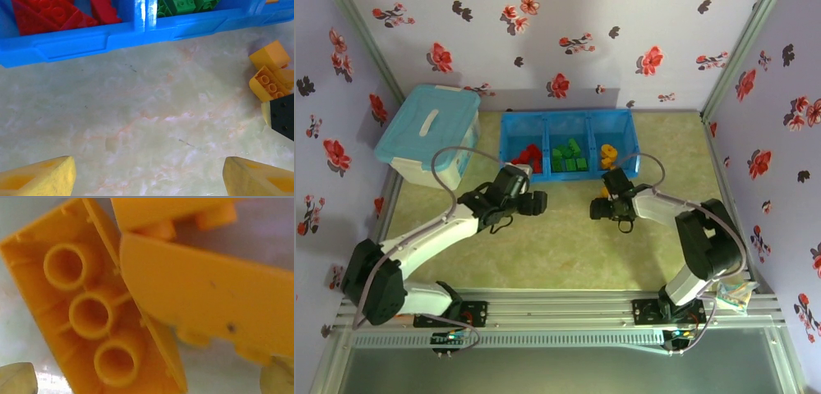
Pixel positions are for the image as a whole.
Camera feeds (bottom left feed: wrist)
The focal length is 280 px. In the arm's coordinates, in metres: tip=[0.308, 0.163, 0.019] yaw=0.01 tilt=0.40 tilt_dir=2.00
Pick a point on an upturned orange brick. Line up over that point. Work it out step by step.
Upturned orange brick: at (91, 314)
Spot straight below the gripper: (148, 373)
Offset right in the image ≈ -0.016 m
Offset up in the image ≈ 0.022 m
Image right, in the arm's axes = (cos(yaw), sin(yaw)) = (cos(0.01), sin(0.01)) = (1.000, 0.010)
Image up, in the arm's axes = (-sin(yaw), cos(yaw)) = (-0.010, 1.000)
Move = offset right × image right + offset up × image up = -0.016 × (1.000, 0.010) + 0.022 × (-0.010, 1.000) = (-0.016, 0.022) m
Target = tip + move = (0.308, 0.163) + (-0.016, 0.022) = (0.292, 0.185) m
Length of the move = √((-0.016)² + 0.022²) = 0.027 m
Lined up already (within 0.02 m)? 0.027 ≥ 0.02, so no
